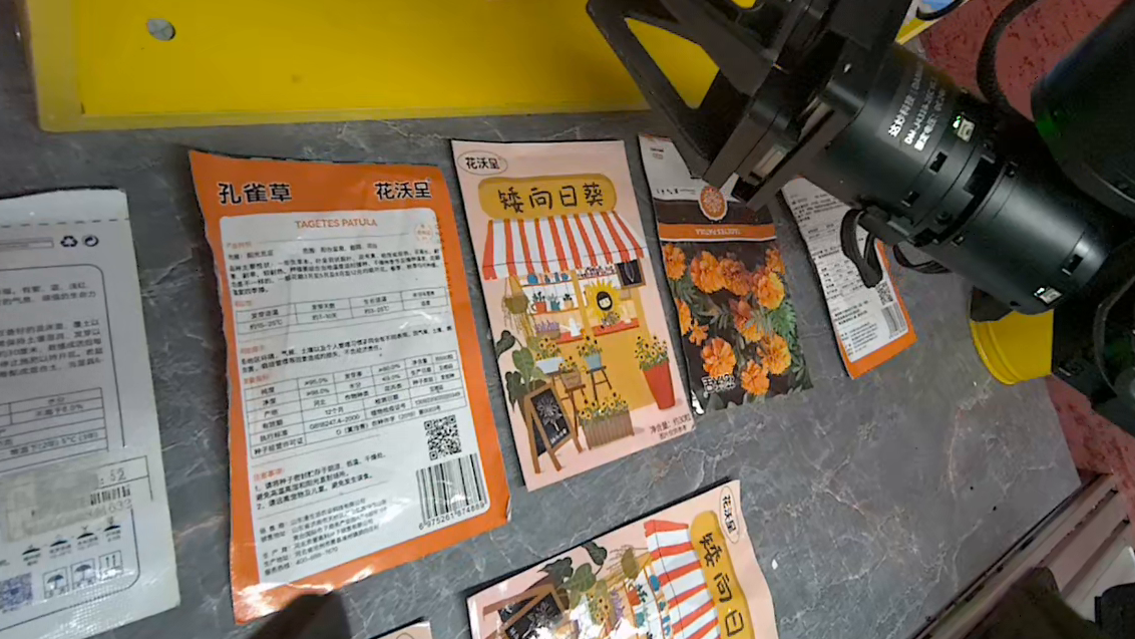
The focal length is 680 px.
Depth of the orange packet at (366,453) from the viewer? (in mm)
285 mm
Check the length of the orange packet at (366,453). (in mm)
169 mm
